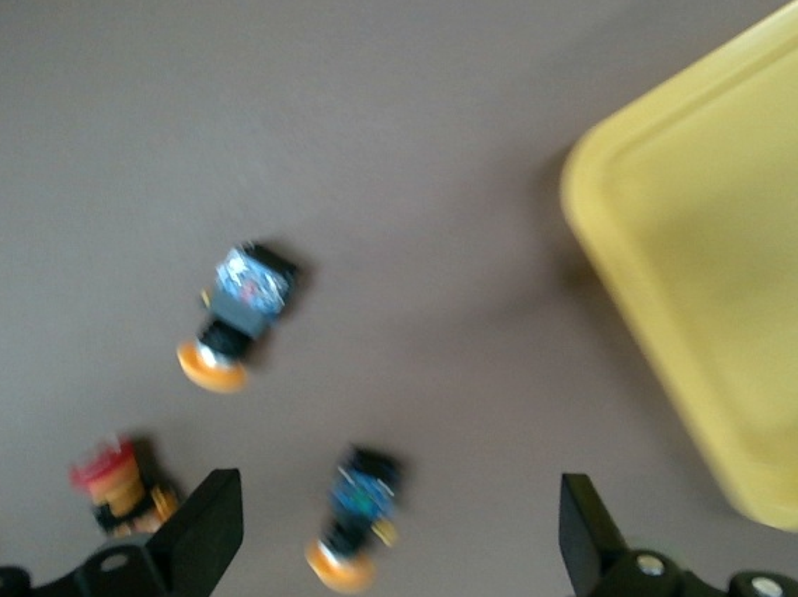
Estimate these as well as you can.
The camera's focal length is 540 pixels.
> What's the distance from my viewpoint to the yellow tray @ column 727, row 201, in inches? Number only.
11.8
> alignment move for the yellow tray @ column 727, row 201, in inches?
6.7 right, 3.6 up
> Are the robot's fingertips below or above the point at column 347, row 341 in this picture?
below
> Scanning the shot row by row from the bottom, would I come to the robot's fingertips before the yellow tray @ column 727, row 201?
yes
